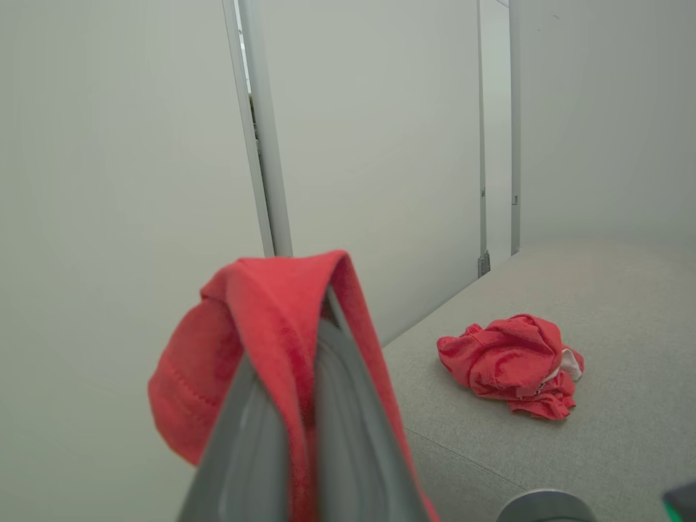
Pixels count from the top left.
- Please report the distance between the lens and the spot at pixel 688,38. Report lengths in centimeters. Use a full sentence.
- From the viewpoint of this photo, the spot at pixel 688,38 is 95.1 cm away.
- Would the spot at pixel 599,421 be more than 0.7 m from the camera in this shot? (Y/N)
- N.
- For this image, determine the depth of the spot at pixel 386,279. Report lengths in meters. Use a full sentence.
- The z-distance from the camera to the spot at pixel 386,279 is 1.089 m.
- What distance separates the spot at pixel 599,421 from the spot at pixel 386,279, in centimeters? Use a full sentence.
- distance from the spot at pixel 599,421 to the spot at pixel 386,279 is roughly 67.5 cm
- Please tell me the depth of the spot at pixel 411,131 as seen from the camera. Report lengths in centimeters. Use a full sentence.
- Along the camera's viewing axis, the spot at pixel 411,131 is 106.9 cm out.
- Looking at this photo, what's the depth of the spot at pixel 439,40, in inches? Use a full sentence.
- From where the picture was taken, the spot at pixel 439,40 is about 43.8 in away.
